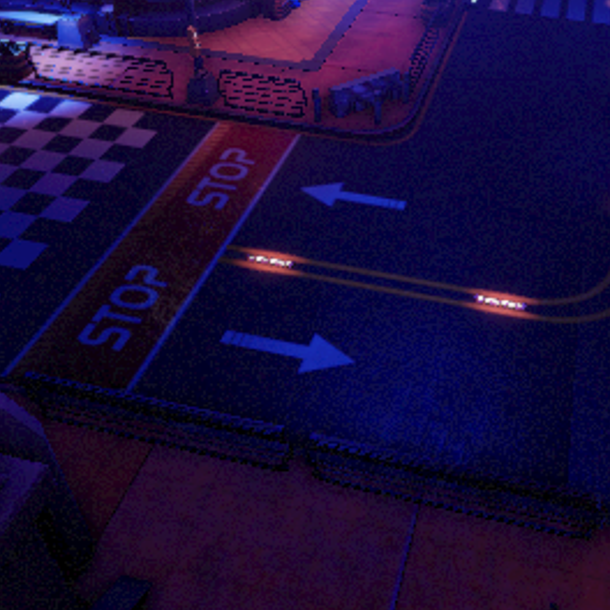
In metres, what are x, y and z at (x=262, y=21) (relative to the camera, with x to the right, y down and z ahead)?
(-1.53, -10.93, 27.86)

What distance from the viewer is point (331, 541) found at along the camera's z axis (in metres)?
12.9

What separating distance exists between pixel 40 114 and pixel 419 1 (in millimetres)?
15211

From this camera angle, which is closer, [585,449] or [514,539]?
[514,539]

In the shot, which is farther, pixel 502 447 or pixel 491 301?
pixel 491 301

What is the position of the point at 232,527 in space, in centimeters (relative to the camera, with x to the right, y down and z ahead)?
(-109, 364, 1323)

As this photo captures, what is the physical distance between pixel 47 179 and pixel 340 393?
11108mm

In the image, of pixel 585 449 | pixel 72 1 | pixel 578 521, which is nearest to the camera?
pixel 578 521

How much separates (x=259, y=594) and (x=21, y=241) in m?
11.2

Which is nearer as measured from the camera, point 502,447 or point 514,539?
point 514,539

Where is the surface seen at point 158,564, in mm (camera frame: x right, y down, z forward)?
(-2213, 4068, 12916)

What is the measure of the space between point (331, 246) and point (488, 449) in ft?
22.2

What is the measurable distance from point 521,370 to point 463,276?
3085 millimetres

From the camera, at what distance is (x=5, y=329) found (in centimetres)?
1725

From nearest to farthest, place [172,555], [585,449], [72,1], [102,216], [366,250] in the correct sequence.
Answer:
[172,555]
[585,449]
[366,250]
[102,216]
[72,1]

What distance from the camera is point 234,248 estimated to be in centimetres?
1869

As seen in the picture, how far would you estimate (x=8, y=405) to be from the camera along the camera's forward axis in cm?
1027

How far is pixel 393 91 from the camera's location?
22994 millimetres

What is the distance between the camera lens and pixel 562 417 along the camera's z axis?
14.4 metres

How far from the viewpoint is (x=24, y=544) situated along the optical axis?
1009 centimetres

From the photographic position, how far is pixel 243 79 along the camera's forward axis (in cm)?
2242

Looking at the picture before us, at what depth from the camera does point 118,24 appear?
2691cm

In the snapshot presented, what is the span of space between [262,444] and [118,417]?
262 centimetres
